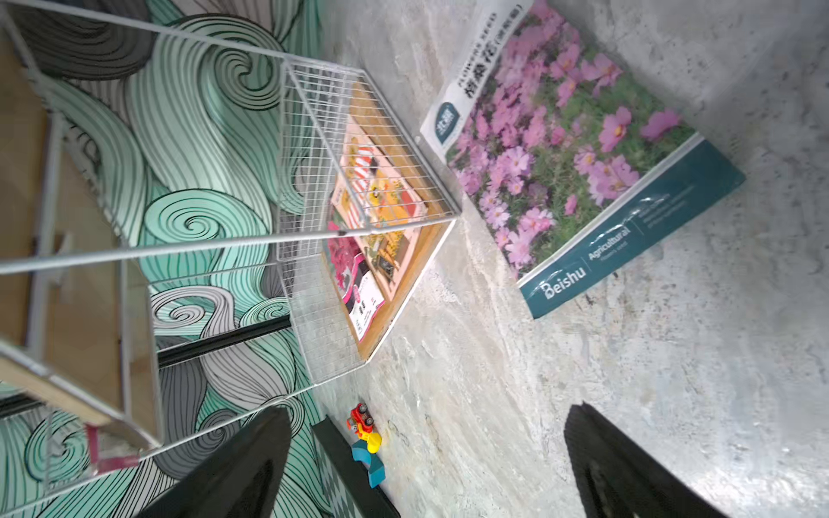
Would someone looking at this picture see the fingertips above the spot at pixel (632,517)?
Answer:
Yes.
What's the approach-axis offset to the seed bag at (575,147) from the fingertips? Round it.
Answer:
Close to 10 centimetres.
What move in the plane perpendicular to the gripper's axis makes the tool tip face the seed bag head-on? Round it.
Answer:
Slide 8 centimetres right and 7 centimetres up.
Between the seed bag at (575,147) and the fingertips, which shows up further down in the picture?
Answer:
The fingertips are further down in the picture.
